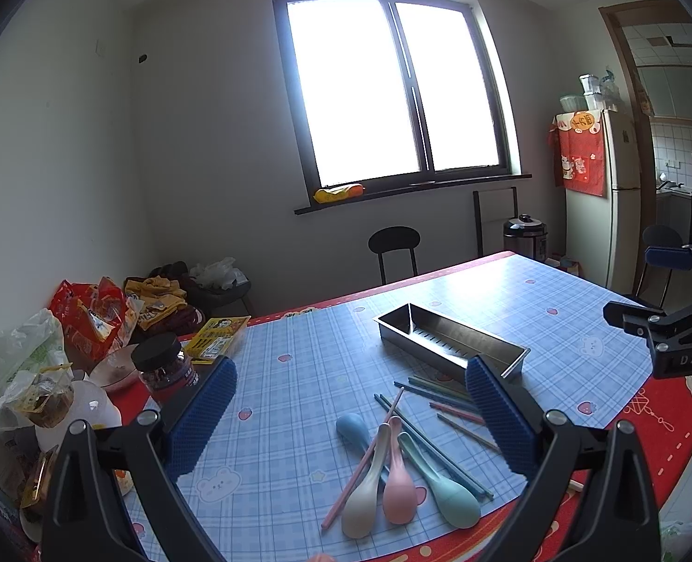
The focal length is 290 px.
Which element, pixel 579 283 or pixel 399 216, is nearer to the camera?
pixel 579 283

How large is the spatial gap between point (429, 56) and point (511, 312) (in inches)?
68.09

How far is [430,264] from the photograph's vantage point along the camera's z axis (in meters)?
1.626

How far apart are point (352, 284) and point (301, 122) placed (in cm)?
91.3

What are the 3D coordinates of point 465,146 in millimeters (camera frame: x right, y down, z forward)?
(778, -881, 1610)

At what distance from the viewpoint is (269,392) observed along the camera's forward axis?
1.503 ft

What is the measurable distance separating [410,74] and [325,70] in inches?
20.28

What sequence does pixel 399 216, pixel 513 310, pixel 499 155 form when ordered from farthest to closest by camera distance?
pixel 499 155 → pixel 399 216 → pixel 513 310

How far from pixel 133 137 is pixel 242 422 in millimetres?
1519

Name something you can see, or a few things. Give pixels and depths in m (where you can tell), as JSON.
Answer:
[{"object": "slotted steel utensil tray", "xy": [450, 343], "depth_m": 0.489}, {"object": "white bowl", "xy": [85, 404]}, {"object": "dark jar", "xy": [164, 366], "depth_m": 0.368}]

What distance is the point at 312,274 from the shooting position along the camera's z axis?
1.478 m

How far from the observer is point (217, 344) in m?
0.562

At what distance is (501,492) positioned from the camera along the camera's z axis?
0.207 metres

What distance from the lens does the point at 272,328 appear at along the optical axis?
2.241 feet

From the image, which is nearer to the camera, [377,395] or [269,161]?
[377,395]

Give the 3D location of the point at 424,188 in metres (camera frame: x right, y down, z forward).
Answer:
(0.428, -0.505, 1.478)

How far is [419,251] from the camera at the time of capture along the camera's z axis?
5.210ft

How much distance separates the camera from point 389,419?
33.9 centimetres
